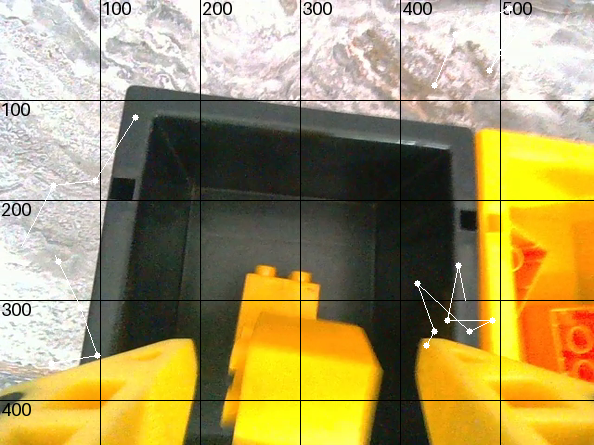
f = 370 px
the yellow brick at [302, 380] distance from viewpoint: 11cm
